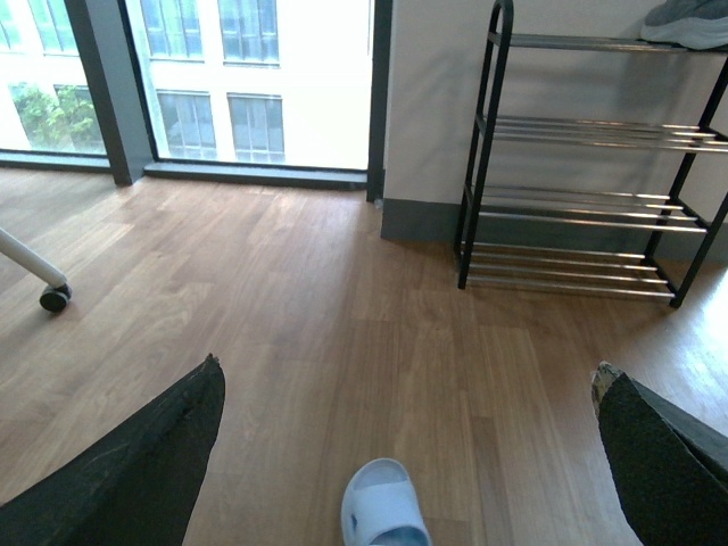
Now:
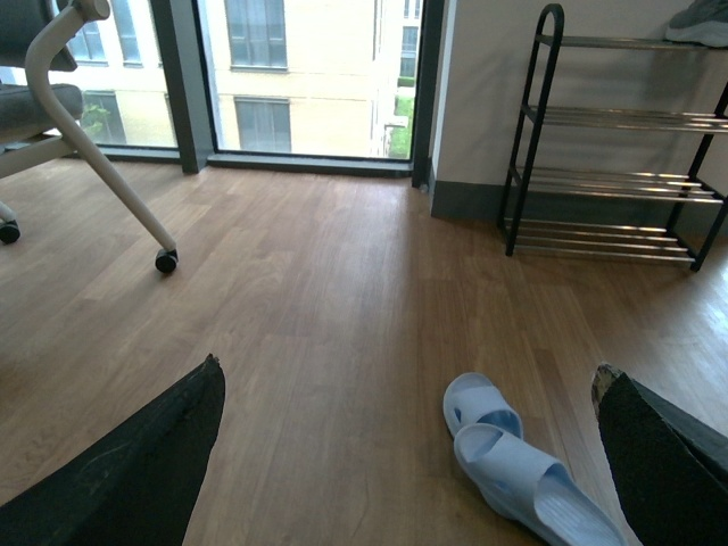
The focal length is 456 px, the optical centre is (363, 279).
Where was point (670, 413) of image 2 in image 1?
on the gripper
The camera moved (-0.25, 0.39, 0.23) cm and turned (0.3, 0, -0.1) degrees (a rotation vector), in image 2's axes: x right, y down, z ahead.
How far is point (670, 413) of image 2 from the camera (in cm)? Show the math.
Same point in image 1: it moves with the camera, so can't triangulate
Depth by eye ≈ 8.0 cm
